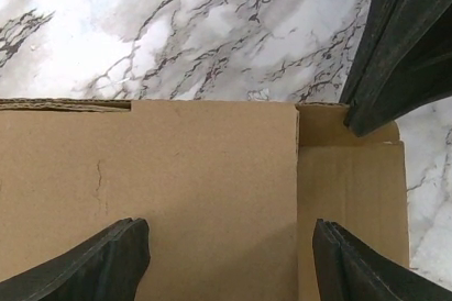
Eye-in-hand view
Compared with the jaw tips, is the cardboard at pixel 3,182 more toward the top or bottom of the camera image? Top.
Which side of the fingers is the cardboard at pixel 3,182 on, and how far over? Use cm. 7.9 centimeters left.
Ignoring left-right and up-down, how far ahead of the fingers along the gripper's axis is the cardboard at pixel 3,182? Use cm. 1.4 centimeters.
